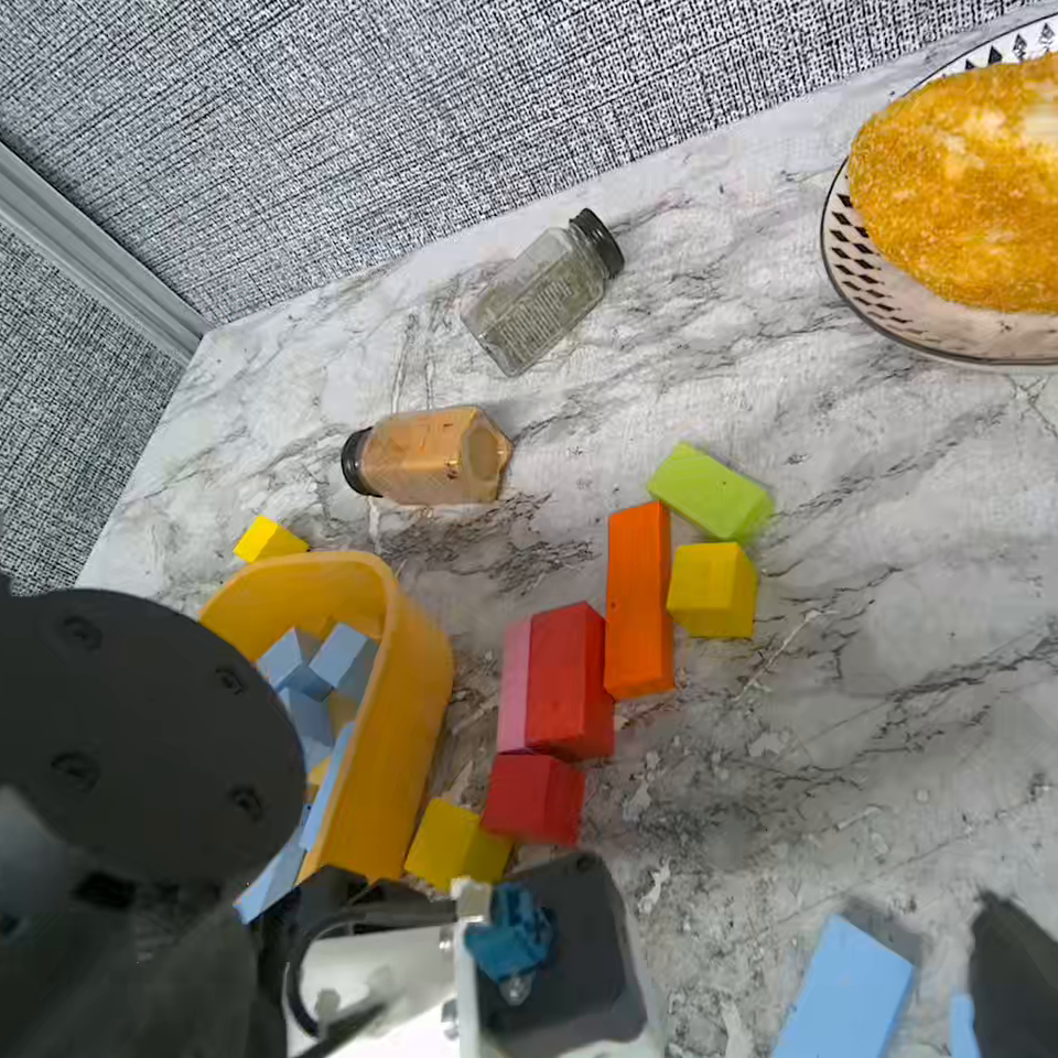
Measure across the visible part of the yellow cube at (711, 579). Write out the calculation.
True size ~ 3.9 cm
Edge pixels: (710, 637), (713, 544)
Size in the image = sqrt((713 - 710)**2 + (637 - 544)**2) = 93 px
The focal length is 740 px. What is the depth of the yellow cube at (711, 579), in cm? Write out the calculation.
Depth = focal length * true size / size in the image = 740 * 3.9 / 93 = 31.0 cm
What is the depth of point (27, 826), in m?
0.102
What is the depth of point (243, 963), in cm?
9.4
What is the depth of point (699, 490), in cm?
36.9
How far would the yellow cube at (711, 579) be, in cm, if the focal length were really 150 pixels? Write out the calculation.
Depth = focal length * true size / size in the image = 150 * 3.9 / 93 = 6.3 cm
